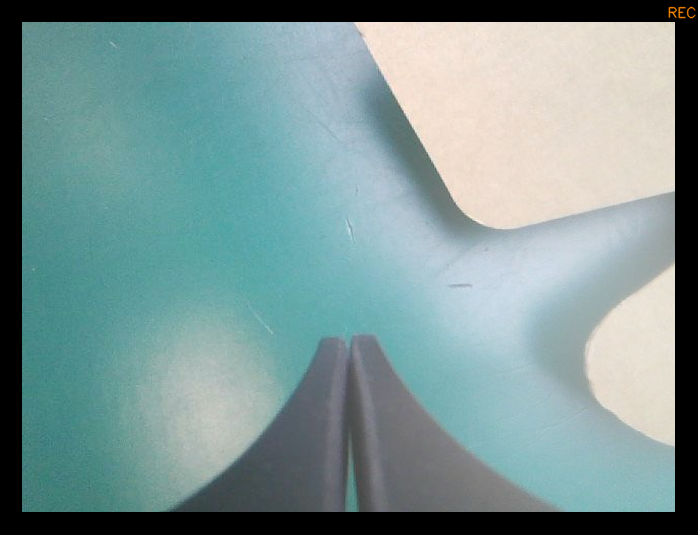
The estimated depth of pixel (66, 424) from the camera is 22.3 cm.
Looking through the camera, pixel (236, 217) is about 22.2 cm away.
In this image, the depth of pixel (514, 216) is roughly 18.4 cm.
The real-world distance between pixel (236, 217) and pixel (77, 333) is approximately 8.8 cm.
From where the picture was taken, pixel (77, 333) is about 22.6 cm away.
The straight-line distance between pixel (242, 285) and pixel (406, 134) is 9.6 cm.
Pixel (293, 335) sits 21.4 cm from the camera.
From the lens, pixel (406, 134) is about 21.6 cm away.
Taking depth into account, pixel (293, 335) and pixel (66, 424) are 10.8 cm apart.
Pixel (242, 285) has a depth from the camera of 21.9 cm.
